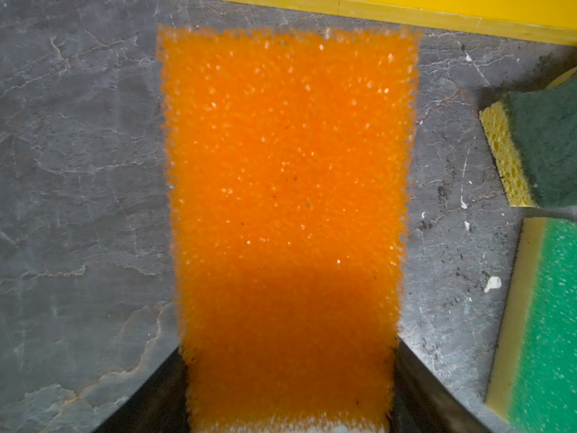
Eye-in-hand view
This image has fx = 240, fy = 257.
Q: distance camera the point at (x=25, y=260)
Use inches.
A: Approximately 5.6 in
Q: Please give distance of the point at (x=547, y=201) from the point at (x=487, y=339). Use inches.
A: Approximately 3.4 in
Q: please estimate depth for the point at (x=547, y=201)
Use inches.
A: Approximately 5.4 in
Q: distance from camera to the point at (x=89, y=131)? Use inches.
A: Approximately 5.8 in
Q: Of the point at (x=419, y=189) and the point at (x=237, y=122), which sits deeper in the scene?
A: The point at (x=419, y=189)
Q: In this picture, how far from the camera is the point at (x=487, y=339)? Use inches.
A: Approximately 6.1 in
